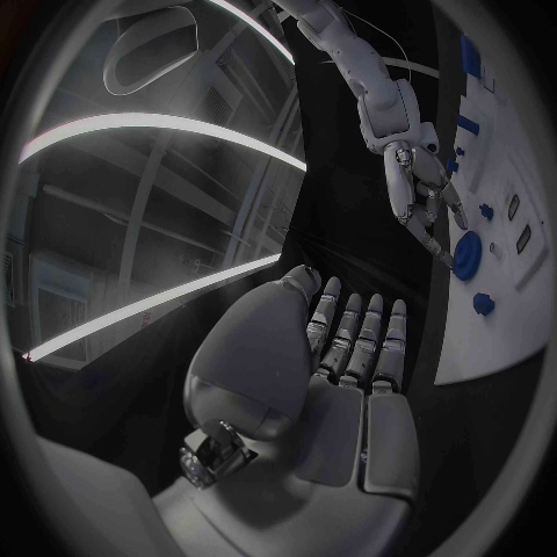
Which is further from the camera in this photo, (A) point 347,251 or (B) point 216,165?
(B) point 216,165

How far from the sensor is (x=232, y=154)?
7.203 ft

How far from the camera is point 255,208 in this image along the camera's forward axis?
2852mm

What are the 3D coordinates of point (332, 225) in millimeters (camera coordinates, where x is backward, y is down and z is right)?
(-1339, -381, 450)

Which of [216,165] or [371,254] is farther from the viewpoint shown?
[216,165]

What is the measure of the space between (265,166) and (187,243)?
185.7cm

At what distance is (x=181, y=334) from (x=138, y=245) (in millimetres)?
1645

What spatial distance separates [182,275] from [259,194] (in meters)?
1.787

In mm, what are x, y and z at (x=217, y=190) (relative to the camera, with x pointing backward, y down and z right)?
(-2203, -1095, -986)

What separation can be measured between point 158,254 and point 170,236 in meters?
0.255

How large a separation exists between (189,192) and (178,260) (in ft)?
2.579

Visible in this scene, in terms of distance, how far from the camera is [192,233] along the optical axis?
2034mm

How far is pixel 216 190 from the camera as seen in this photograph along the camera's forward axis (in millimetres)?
2186

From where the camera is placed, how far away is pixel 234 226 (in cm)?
262.5

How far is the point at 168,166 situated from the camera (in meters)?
1.502

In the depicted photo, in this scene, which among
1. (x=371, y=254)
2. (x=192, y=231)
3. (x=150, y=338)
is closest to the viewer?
(x=150, y=338)

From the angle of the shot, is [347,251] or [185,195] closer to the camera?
[347,251]

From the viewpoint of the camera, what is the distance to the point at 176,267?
201.3cm

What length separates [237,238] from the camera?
268.3 cm

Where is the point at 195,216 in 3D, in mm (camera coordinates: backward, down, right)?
(-1987, -711, -1209)

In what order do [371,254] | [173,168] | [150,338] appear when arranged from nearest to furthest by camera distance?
[150,338] → [371,254] → [173,168]

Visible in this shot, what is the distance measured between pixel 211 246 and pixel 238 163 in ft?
3.932

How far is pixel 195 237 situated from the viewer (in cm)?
209.5
